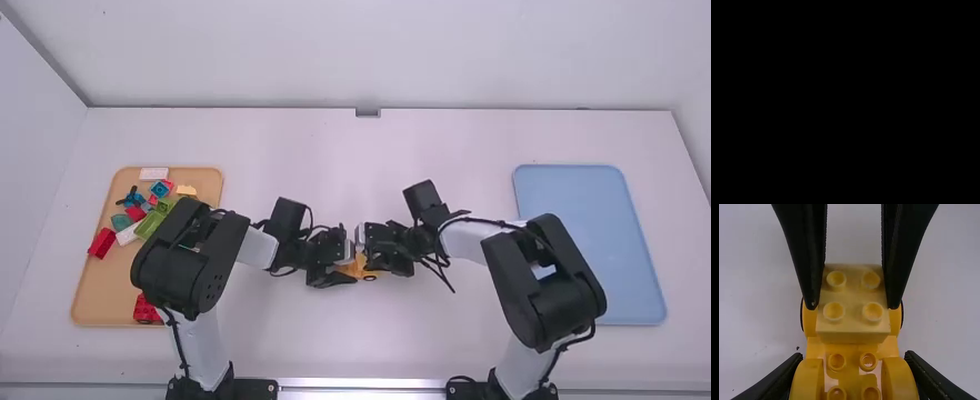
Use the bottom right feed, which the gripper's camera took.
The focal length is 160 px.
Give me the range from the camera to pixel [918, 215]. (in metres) 0.049
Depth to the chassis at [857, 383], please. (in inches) 3.1
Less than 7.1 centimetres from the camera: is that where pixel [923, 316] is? no
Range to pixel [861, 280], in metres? 0.079
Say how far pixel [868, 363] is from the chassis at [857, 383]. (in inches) 0.4
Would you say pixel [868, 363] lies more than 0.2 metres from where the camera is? no
